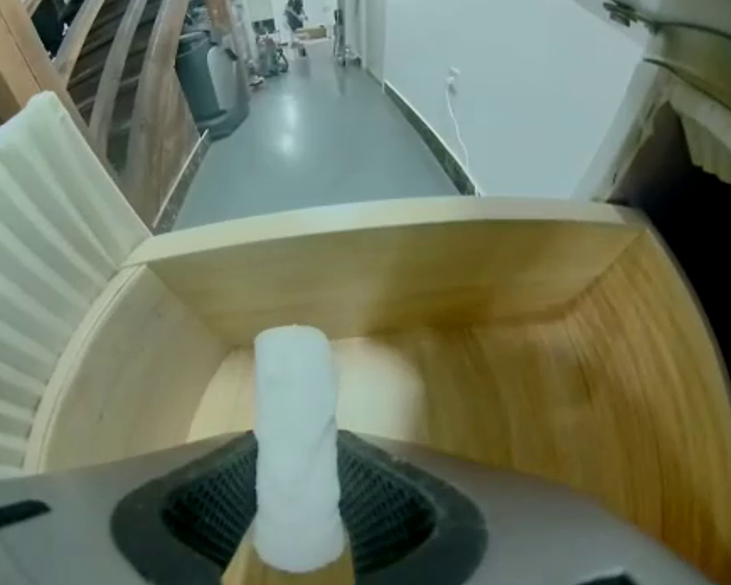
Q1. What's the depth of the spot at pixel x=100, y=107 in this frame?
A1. 40 cm

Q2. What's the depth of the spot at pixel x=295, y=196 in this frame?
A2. 110 cm

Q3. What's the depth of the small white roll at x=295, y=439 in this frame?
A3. 9 cm

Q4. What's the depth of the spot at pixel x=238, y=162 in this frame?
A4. 124 cm

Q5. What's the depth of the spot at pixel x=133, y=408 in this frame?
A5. 8 cm

